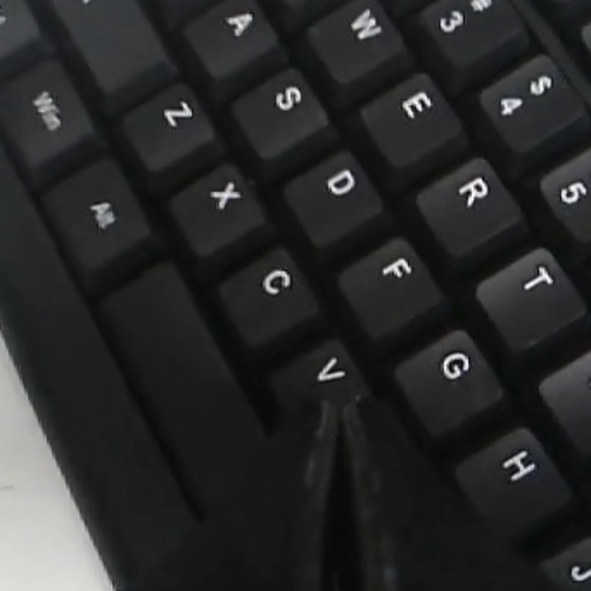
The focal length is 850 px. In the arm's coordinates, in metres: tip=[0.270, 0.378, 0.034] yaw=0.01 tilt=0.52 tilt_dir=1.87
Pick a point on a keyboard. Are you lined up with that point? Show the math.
Keyboard: at (450, 154)
Going straight down, the gripper lands at: (352, 492)
Gap right in the picture ≈ 0.016 m
Gap up in the picture ≈ 0.058 m
Picture right, in the arm's axes = (cos(yaw), sin(yaw)) = (cos(0.01), sin(0.01)) = (1.000, 0.010)
Picture up, in the arm's axes = (-sin(yaw), cos(yaw)) = (-0.010, 1.000)
Move = gap right * picture right + gap up * picture up = 0.016 * (1.000, 0.010) + 0.058 * (-0.010, 1.000) = (0.015, 0.058) m
Target = tip + move = (0.270, 0.378) + (0.015, 0.058) = (0.285, 0.436) m
Length of the move = sqrt(0.015^2 + 0.058^2) = 0.060 m
Lined up (within 0.02 m)? 0.060 >= 0.02, so no
